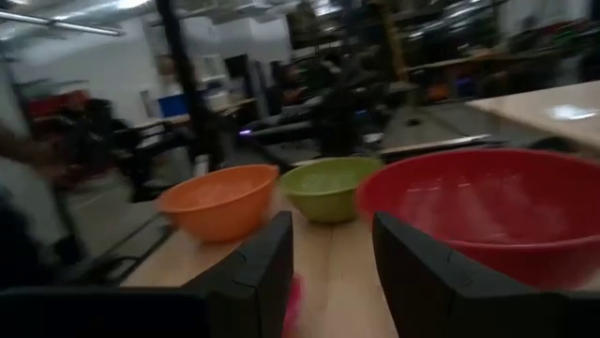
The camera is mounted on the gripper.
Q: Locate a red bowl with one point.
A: (487,211)
